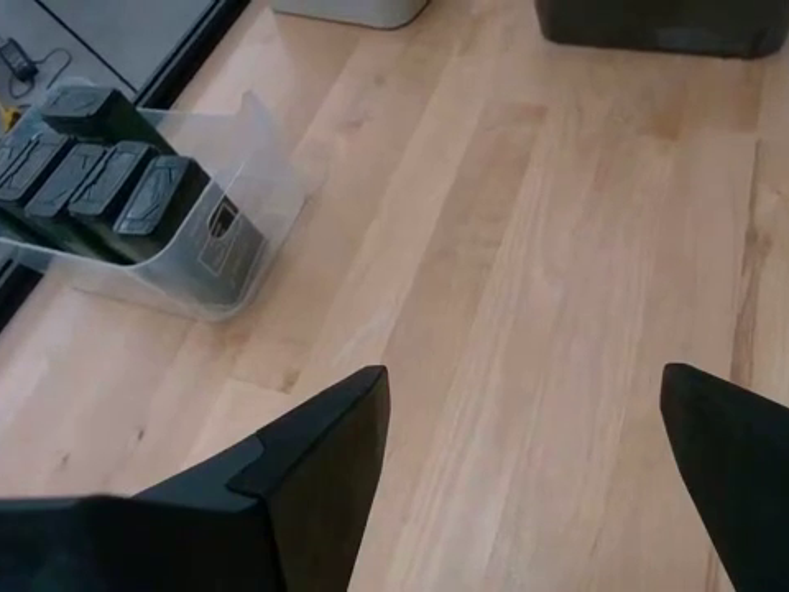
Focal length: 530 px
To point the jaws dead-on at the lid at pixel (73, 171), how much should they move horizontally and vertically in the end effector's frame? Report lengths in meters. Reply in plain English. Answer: To center the lid at pixel (73, 171) on the tool axis, the gripper moves 0.251 meters to the left and 0.020 meters up.
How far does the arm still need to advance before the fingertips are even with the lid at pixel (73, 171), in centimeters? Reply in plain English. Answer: Depth-wise, along the approach, the lid at pixel (73, 171) lies in front of the fingers by 22.9 centimeters.
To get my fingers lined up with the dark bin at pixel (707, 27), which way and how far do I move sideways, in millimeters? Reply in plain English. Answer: Laterally, the dark bin at pixel (707, 27) lies away from the gripper tips by 149 millimeters to the right.
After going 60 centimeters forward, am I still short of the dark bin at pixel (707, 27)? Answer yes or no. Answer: no
